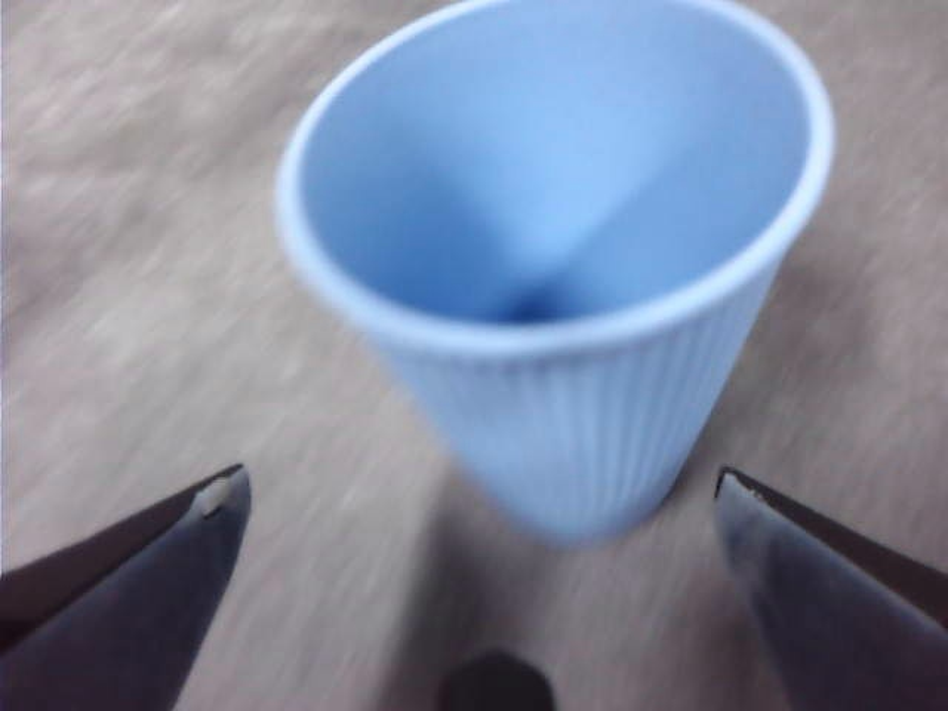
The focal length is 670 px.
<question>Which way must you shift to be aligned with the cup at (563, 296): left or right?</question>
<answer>right</answer>
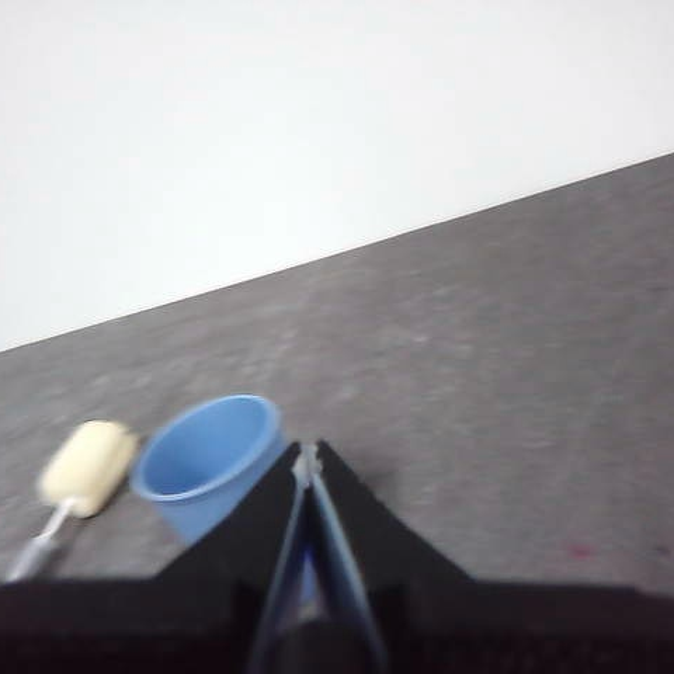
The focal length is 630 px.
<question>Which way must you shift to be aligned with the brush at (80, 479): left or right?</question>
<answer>left</answer>
